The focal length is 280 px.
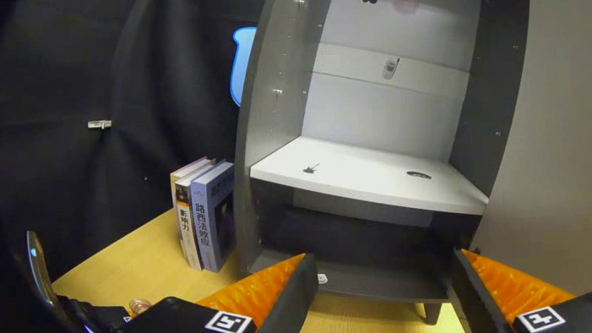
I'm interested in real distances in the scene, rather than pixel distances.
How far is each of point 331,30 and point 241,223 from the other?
1.520 ft

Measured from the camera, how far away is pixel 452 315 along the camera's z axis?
0.418 metres

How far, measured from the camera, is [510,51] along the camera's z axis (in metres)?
0.286

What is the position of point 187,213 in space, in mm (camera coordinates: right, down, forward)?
(-219, 106, 503)

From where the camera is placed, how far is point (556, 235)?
0.160 metres

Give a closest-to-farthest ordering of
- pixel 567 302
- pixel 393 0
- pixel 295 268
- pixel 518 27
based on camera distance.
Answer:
pixel 567 302
pixel 295 268
pixel 518 27
pixel 393 0

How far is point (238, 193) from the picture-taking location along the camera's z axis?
0.347 m

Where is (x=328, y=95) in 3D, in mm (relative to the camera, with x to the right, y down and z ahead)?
(66, -172, 556)

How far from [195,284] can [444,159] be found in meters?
0.650

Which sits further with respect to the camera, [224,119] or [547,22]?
[224,119]

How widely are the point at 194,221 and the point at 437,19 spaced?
2.322 feet

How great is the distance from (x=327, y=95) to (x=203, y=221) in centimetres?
38.8

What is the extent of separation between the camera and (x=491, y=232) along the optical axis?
28.1cm

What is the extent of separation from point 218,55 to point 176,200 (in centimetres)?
49.6

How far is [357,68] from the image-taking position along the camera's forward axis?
1.721ft

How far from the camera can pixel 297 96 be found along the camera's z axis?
48.8 centimetres

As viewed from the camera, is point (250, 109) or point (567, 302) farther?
point (250, 109)

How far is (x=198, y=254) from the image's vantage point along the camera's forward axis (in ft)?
1.798

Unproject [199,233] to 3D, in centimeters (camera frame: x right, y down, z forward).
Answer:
(-20.7, 15.6, 52.4)

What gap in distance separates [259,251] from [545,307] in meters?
0.432

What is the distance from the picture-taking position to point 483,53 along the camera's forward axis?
388 mm

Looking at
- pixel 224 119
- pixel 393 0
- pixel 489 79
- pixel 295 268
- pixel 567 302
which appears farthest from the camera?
pixel 224 119

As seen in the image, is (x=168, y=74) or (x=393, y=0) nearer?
(x=393, y=0)
